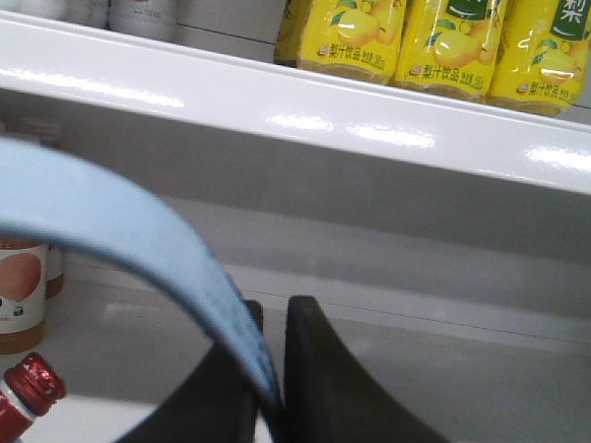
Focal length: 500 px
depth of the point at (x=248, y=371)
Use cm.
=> 8.1
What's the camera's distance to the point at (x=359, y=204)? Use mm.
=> 624
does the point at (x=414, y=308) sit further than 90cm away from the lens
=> no
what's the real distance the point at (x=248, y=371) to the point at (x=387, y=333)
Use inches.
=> 23.0
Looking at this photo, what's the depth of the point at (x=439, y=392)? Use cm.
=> 55.6
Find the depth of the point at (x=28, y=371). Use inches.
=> 9.7
